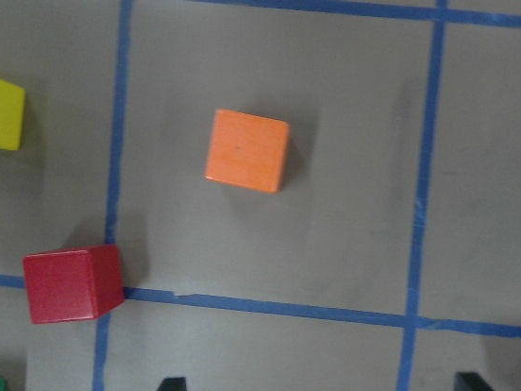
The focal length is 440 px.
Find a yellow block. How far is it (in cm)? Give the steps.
Position in the image: (3, 98)
Opposite edges: (2, 80), (2, 148)
Size in the image = 148 - 80 = 68 px
Physical size: about 4.8 cm
Distance = focal length * physical size / size in the image = 440 * 4.8 / 68 = 31.1 cm
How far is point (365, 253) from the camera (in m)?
0.346
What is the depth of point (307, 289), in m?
0.349
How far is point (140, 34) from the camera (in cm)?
34.0
